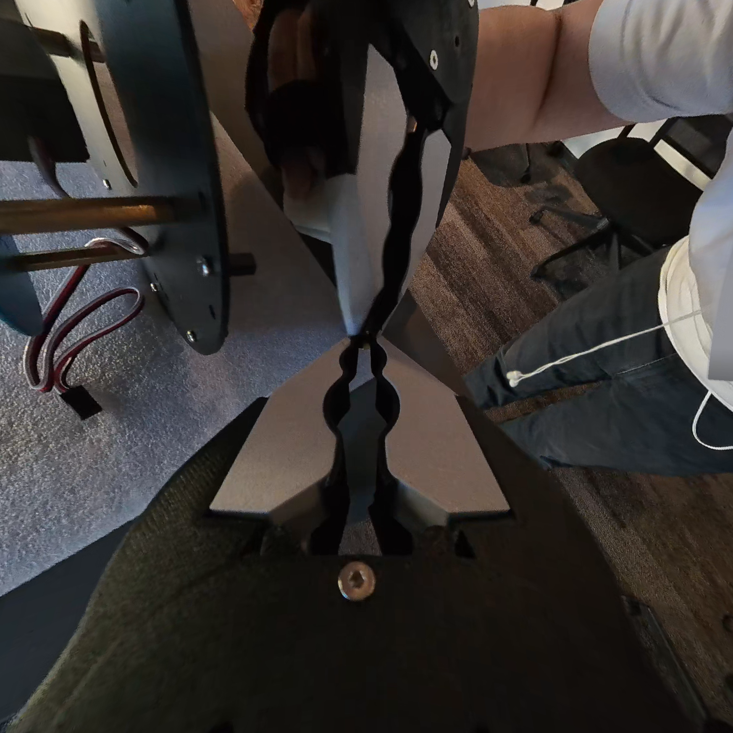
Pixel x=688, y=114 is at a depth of 24.7 cm.
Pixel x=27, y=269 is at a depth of 11.3 cm.
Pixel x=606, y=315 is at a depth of 56.4 cm.
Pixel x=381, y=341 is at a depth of 12.6 cm.
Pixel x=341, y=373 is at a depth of 10.6 cm.
